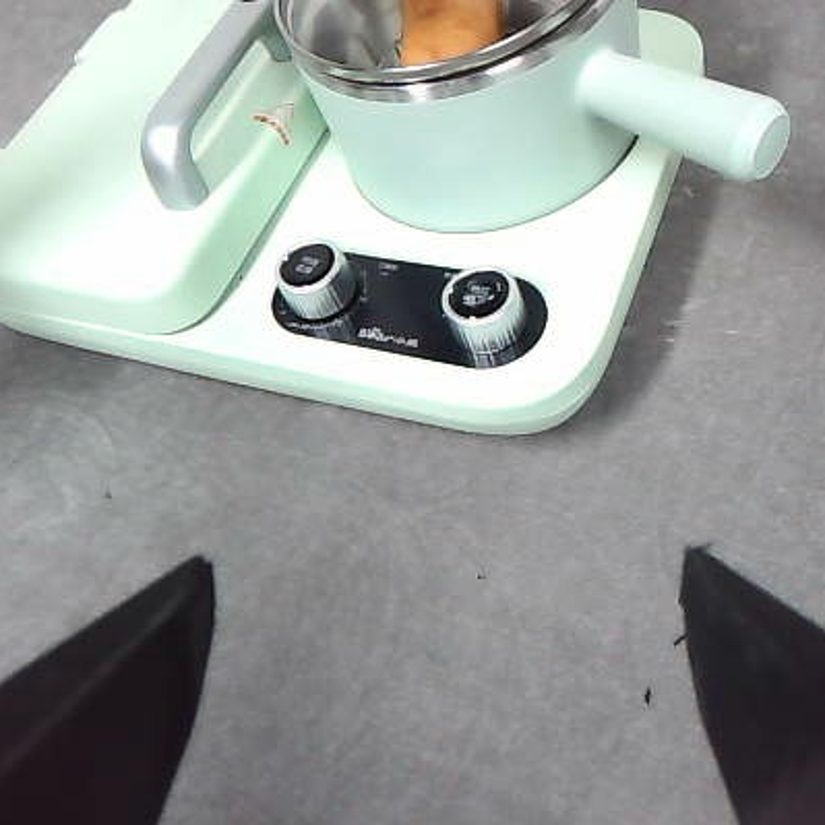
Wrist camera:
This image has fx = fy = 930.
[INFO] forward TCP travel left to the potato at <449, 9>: 32 centimeters
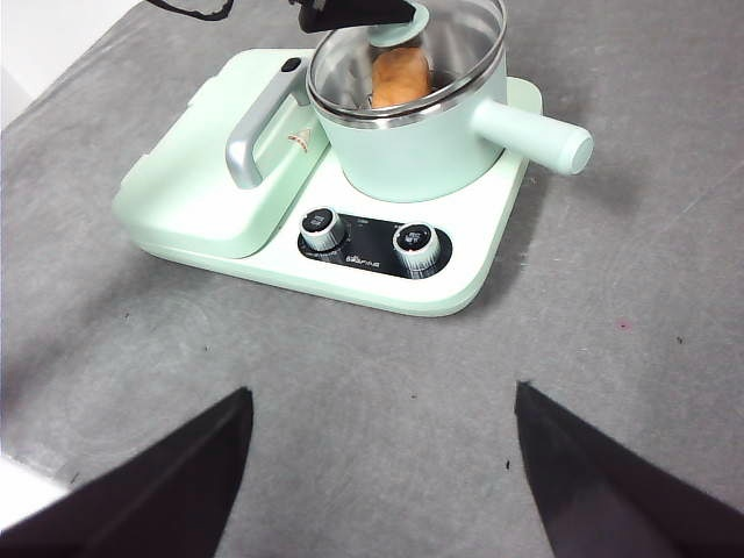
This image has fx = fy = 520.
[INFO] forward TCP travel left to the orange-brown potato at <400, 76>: 32 centimeters
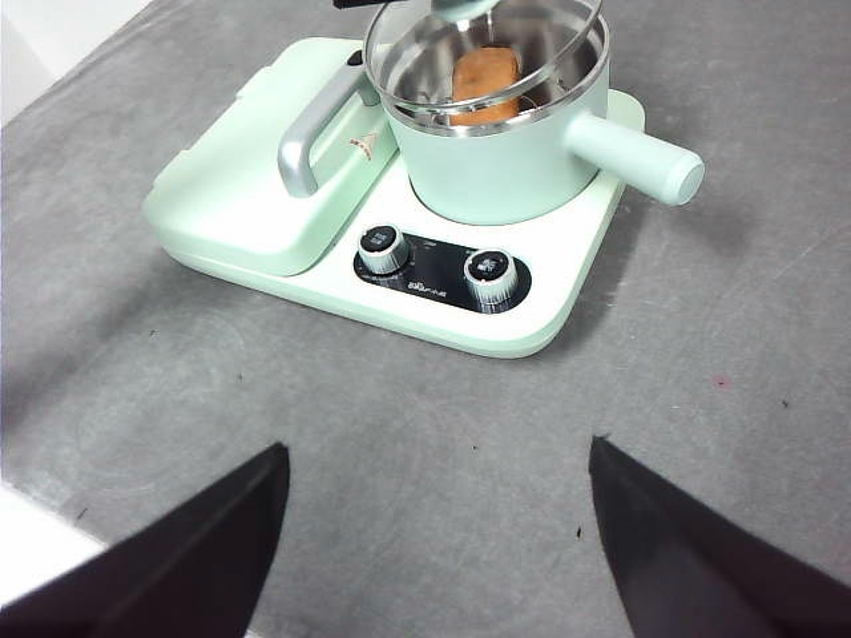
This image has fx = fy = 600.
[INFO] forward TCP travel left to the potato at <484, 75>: 32 centimeters
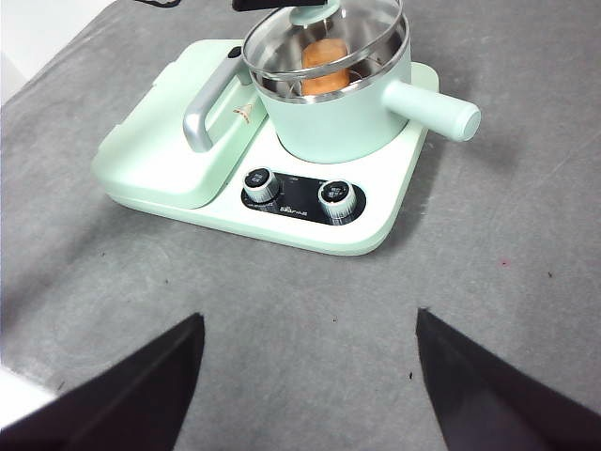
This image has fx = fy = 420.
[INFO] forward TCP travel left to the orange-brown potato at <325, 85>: 28 centimeters
